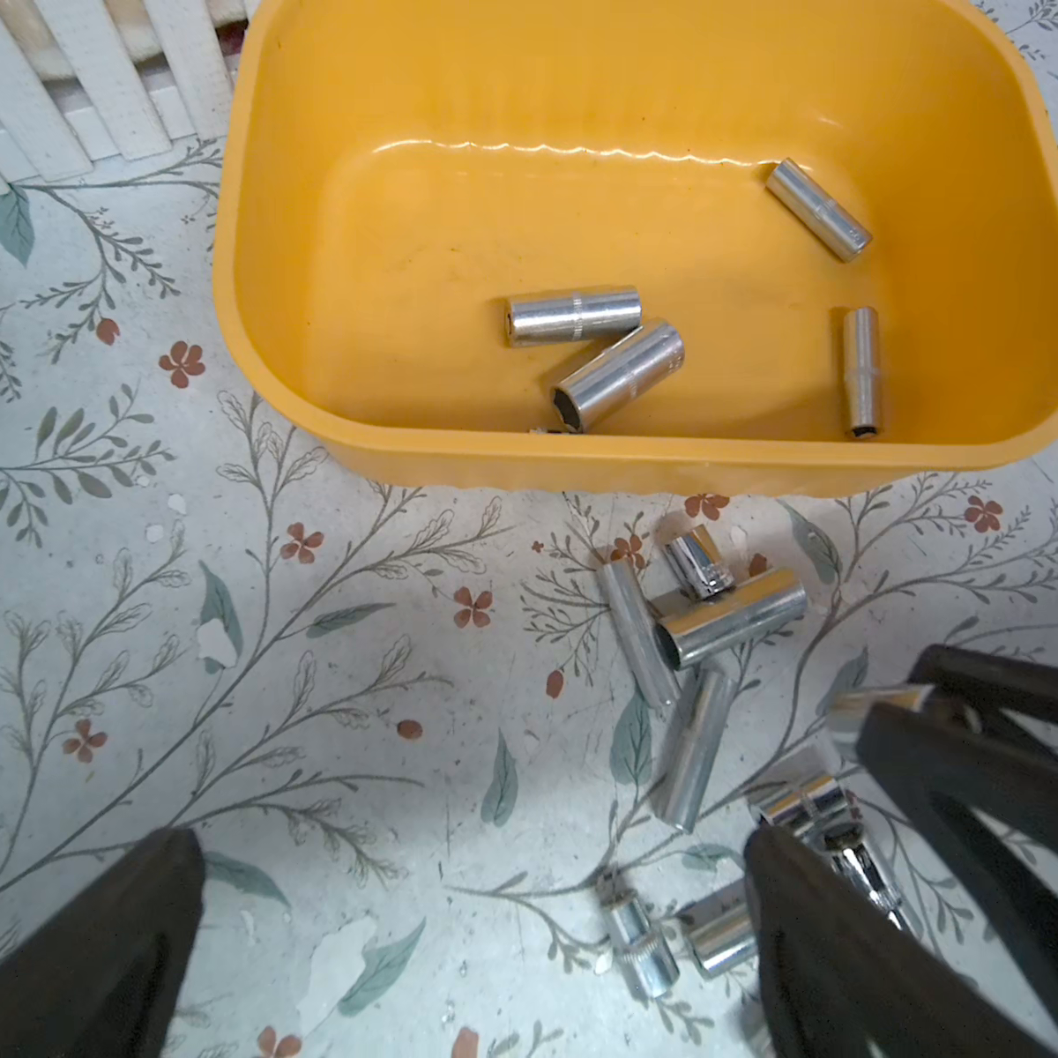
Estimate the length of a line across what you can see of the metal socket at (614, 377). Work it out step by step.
Physical span ≈ 5.0 cm
Opposite edges: (560, 414), (678, 334)
Span in pixels = √((678 - 560)² + (414 - 334)²) = 143 px
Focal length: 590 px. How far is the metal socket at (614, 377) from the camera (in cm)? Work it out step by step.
Distance from the camera = focal length × physical span / span in pixels = 590 × 5.0 / 143 = 20.6 cm
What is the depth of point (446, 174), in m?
0.236
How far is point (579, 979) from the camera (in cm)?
17.6
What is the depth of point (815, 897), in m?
0.078
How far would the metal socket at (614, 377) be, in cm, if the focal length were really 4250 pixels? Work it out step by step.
Distance from the camera = focal length × physical span / span in pixels = 4250 × 5.0 / 143 = 148.6 cm
